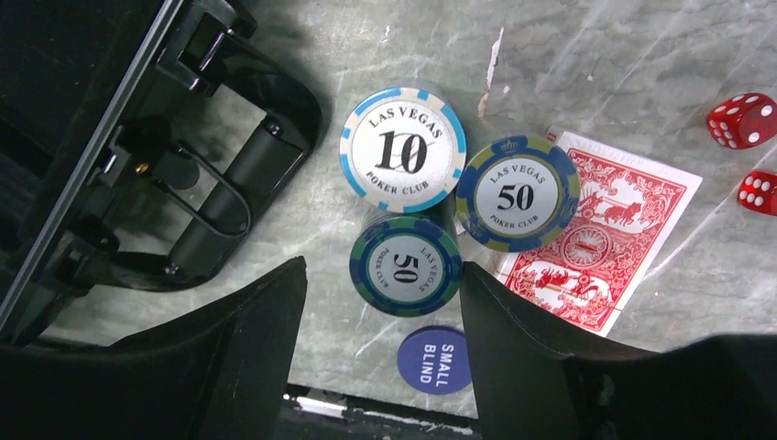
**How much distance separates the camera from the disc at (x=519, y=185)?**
12.7 cm

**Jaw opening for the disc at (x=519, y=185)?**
3.9 cm

